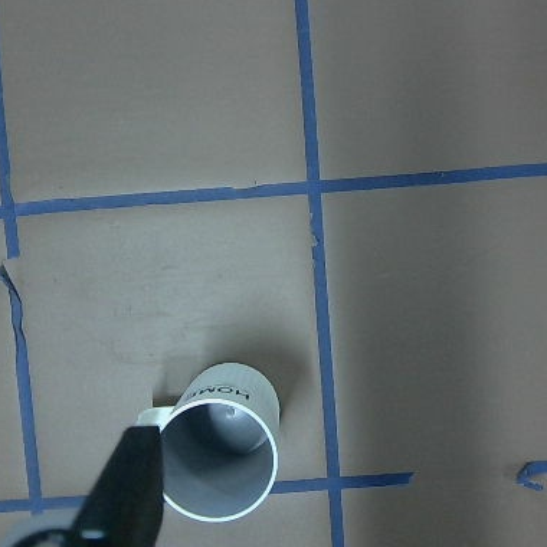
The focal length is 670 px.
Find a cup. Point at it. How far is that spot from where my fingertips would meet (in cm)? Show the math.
Where the fingertips would meet: at (360, 443), depth: about 16.0 cm
Cup: at (220, 459), depth: about 51.7 cm
Forward = object depth - fingertip depth = 51.7 - 16.0 = 35.7 cm
Right of the fingertips: about -8.1 cm
Down from the fingertips: about 14.1 cm
Distance = sqrt(forward^2 + right^2 + down^2) = sqrt(35.7^2 + (-8.1)^2 + 14.1^2) = 39.2 cm
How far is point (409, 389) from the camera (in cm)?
53.0
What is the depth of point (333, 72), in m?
0.514
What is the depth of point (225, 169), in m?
0.519
